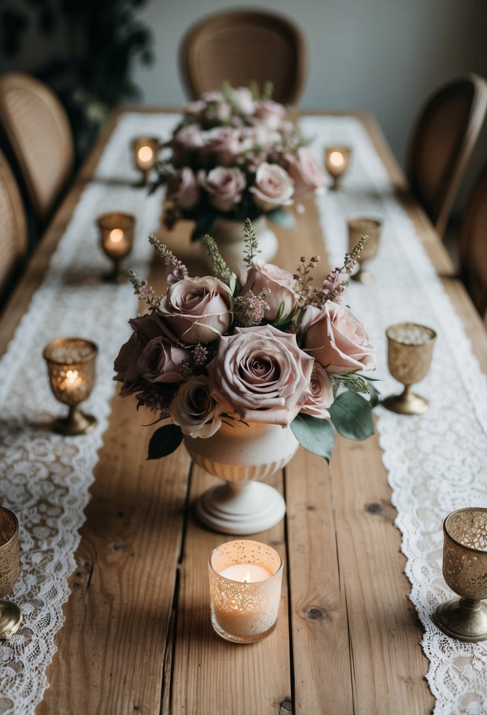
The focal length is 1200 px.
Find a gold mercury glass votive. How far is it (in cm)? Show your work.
Location: (245, 590)
Edges: (244, 642), (245, 539)
Span in the image = √((245 - 244)² + (642 - 539)²) = 103 px
True span ≈ 9.1 cm
Depth = focal length · true span / span in the image = 1200 · 9.1 / 103 = 106.0 cm
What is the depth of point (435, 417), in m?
1.366
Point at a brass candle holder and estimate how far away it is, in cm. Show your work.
Location: (71, 381)
Edges: (69, 337), (75, 434)
Span in the image = √((75 - 69)² + (434 - 337)²) = 97 px
True span ≈ 10.7 cm
Depth = focal length · true span / span in the image = 1200 · 10.7 / 97 = 132.4 cm
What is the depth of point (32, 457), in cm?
129.3
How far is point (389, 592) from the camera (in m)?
1.117
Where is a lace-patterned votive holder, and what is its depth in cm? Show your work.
Location: (464, 574)
Edges: (463, 640), (466, 508)
Span in the image = √((466 - 463)² + (640 - 508)²) = 132 px
True span ≈ 11.8 cm
Depth = focal length · true span / span in the image = 1200 · 11.8 / 132 = 107.3 cm
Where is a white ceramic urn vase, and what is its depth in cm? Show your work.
Location: (242, 475)
Edges: (231, 533), (252, 423)
Span in the image = √((252 - 231)² + (533 - 423)²) = 112 px
True span ≈ 10.8 cm
Depth = focal length · true span / span in the image = 1200 · 10.8 / 112 = 115.7 cm
